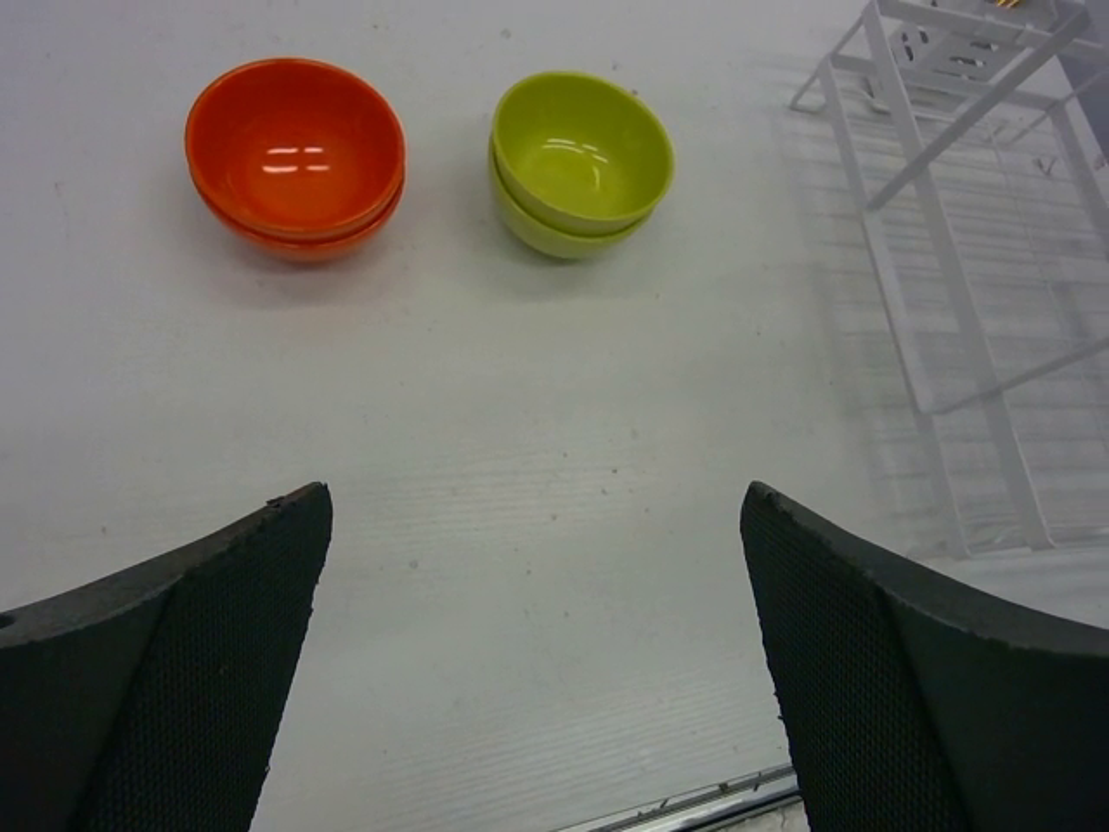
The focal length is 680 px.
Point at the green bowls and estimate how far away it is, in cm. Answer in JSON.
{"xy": [583, 160], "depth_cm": 45.4}
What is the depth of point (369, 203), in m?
0.386
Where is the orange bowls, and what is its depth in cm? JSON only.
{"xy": [295, 151], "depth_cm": 39.2}
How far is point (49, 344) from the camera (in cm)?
35.6
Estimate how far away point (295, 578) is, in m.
0.131
